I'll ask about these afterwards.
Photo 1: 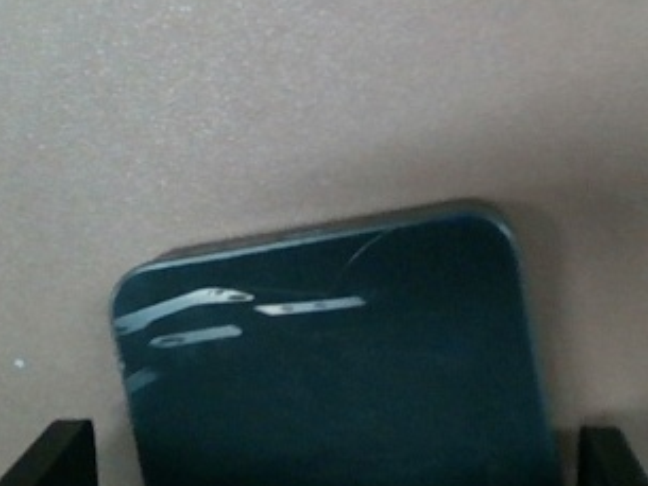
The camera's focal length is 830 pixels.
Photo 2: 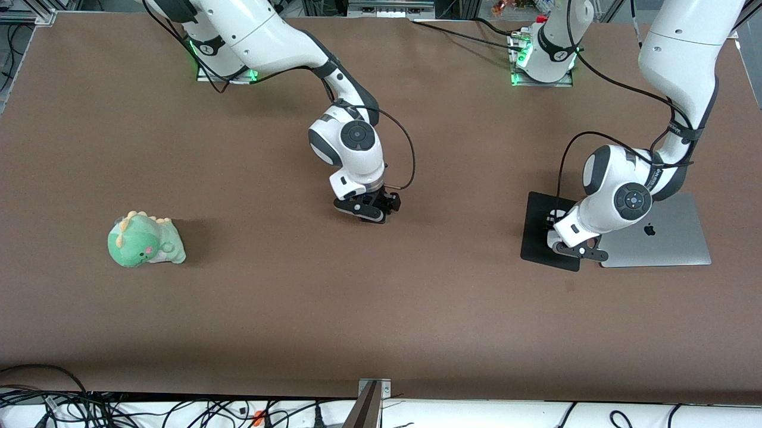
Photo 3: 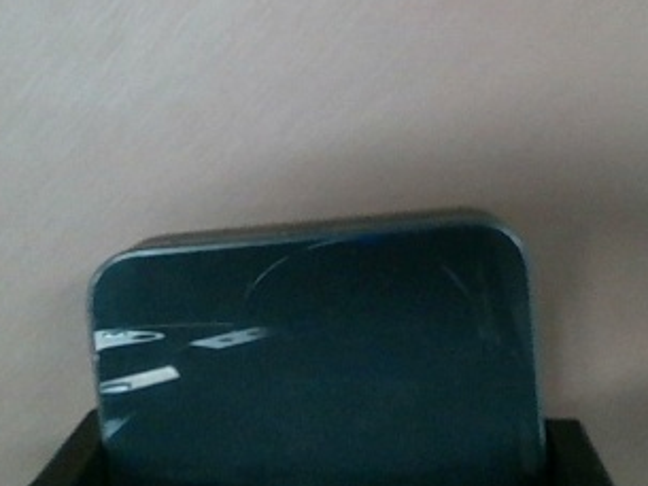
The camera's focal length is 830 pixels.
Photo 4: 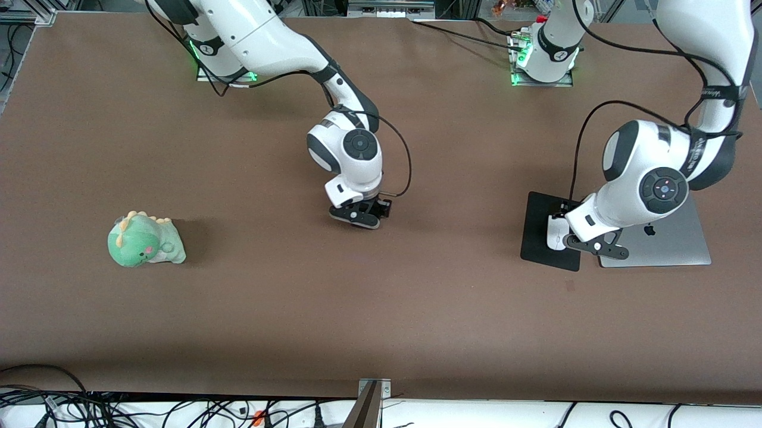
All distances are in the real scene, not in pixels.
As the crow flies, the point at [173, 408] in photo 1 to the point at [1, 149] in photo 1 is 6cm.
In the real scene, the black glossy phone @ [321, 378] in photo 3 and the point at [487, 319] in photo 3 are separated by 3cm, point to point.
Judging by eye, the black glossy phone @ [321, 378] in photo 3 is 14cm from the camera.
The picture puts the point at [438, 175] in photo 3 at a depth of 16cm.
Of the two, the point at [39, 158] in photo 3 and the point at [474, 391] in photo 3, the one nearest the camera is the point at [474, 391] in photo 3.
